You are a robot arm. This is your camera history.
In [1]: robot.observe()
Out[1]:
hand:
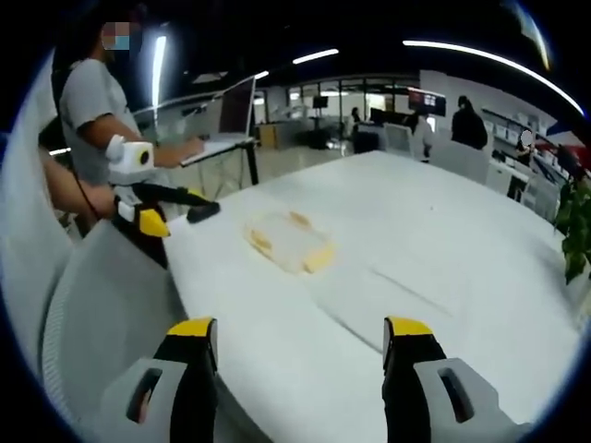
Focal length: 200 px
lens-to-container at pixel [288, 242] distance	37.5 centimeters
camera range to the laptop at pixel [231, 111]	68.6 centimeters
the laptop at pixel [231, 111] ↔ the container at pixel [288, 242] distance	66.1 centimeters
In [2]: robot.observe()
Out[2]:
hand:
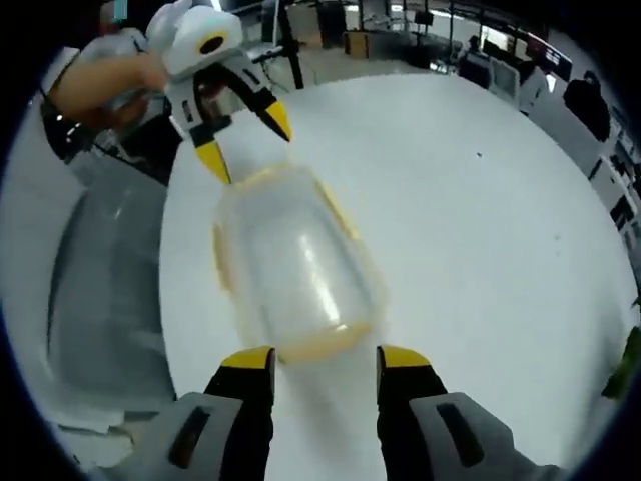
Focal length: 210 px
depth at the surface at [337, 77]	236.6 centimeters
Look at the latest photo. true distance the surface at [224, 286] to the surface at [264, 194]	14.7 centimeters
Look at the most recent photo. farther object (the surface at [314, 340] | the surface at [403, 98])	The surface at [403, 98]
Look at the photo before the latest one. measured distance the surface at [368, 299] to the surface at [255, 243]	22.5 centimeters
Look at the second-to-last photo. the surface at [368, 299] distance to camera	25.2 centimeters
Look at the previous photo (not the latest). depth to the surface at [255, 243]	36.2 centimeters
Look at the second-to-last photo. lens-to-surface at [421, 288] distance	25.3 centimeters
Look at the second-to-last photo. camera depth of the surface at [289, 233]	40.0 centimeters
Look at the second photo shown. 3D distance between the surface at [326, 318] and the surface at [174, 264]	24.1 centimeters
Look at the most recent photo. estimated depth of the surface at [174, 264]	26.1 centimeters
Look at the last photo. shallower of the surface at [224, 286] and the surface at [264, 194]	The surface at [224, 286]
